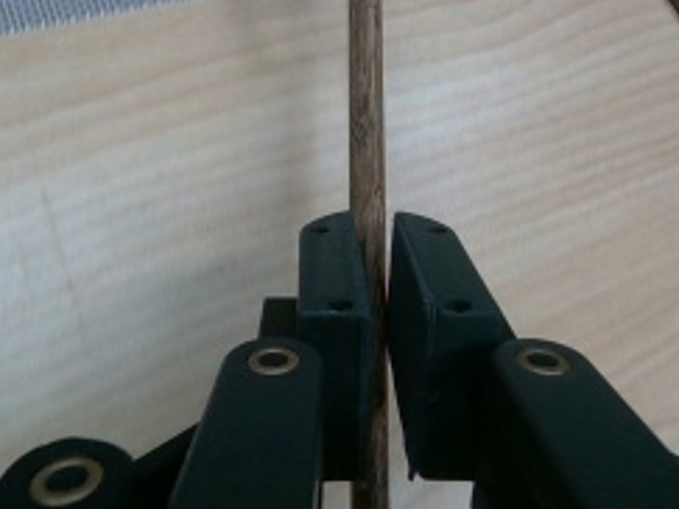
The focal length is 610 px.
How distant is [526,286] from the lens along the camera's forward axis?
157 mm

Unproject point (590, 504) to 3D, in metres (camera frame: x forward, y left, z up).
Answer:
(0.053, -0.022, -0.022)

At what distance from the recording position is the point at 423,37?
18.0cm

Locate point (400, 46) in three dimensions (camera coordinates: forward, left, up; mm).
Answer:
(177, -18, 61)

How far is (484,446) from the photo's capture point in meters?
0.08

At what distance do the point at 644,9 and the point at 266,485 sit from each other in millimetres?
211

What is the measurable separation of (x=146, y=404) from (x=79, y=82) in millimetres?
83

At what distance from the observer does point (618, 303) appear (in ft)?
0.53

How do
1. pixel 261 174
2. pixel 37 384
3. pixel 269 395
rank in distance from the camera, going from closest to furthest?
pixel 269 395, pixel 37 384, pixel 261 174

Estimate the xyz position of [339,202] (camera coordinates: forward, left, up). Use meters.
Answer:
(0.155, 0.000, 0.013)

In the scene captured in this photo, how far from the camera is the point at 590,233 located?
16.7cm

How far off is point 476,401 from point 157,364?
77 millimetres

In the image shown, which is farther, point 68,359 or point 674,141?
point 674,141

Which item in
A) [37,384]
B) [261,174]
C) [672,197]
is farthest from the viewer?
[672,197]

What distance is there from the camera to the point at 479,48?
0.600 ft

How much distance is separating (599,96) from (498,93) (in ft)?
0.11

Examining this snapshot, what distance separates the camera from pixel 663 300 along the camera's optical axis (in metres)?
0.16

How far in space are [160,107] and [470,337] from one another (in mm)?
109

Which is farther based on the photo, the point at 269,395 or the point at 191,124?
the point at 191,124

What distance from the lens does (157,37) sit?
0.528 ft

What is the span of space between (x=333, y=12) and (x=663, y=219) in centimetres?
11.1

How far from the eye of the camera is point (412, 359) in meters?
0.09

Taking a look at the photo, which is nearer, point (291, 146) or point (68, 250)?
point (68, 250)
